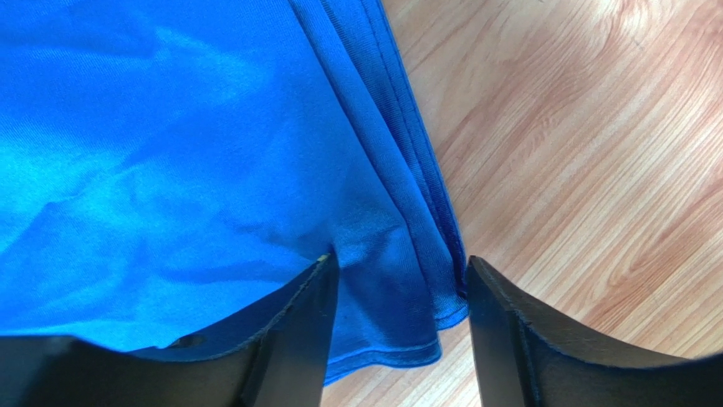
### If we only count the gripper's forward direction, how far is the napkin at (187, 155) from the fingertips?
0.9 in

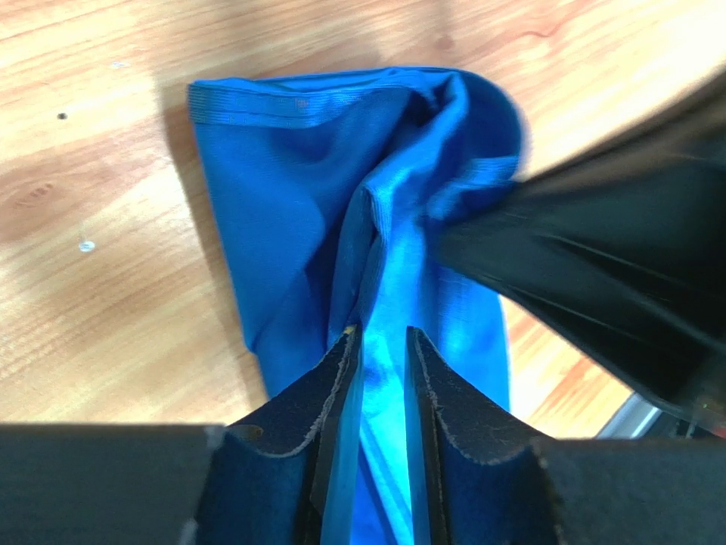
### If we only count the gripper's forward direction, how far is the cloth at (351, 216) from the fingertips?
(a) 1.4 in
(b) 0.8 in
b

